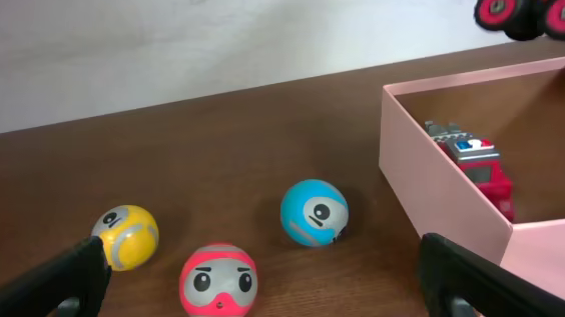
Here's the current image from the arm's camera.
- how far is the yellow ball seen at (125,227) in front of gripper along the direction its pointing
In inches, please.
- About 5.7 in.
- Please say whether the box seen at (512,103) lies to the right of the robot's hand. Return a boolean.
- True
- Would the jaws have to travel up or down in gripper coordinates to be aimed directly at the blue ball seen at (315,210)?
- Down.
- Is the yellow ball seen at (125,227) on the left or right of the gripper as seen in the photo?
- Left.
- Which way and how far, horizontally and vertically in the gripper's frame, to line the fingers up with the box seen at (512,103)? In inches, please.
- Right 10.0 in; down 1.7 in.
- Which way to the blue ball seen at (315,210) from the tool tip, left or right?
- Right.
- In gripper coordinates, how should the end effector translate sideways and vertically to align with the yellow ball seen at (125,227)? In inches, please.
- Left 4.7 in; down 4.7 in.
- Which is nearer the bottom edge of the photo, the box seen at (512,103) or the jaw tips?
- The jaw tips.
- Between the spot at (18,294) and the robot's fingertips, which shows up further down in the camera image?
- The spot at (18,294).
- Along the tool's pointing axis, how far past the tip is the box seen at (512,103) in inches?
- About 9.6 in.
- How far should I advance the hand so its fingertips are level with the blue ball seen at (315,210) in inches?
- About 5.5 in.
